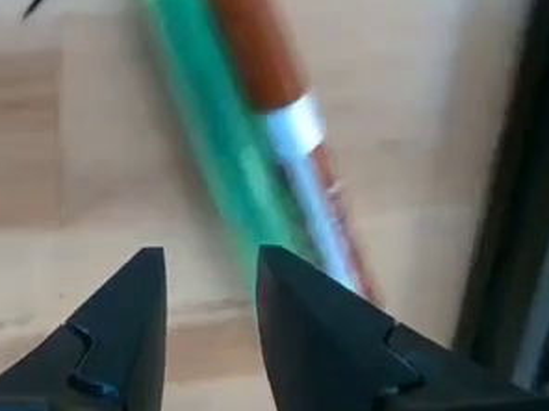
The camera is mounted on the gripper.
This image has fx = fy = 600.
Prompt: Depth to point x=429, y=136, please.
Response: Looks like 14.9 cm.

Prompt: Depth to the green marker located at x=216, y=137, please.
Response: Looks like 12.0 cm.

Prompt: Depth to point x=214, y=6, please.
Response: Looks like 11.0 cm.

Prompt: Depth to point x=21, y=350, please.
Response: Looks like 12.9 cm.

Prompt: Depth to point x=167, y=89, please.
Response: Looks like 11.8 cm.

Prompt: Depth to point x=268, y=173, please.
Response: Looks like 12.6 cm.

